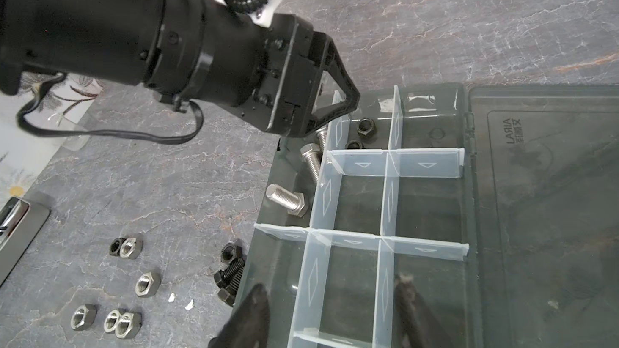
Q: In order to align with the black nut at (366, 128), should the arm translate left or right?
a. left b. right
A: b. right
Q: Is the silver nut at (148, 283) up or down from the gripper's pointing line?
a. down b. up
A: a. down
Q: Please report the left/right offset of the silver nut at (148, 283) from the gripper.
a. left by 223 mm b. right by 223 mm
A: a. left by 223 mm
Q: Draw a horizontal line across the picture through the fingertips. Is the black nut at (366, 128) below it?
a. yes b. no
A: b. no
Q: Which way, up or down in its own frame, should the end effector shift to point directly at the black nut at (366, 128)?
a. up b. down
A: b. down
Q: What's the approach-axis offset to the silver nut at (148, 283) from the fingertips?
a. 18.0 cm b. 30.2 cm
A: a. 18.0 cm
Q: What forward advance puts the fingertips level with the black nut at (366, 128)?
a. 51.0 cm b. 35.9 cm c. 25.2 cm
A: c. 25.2 cm
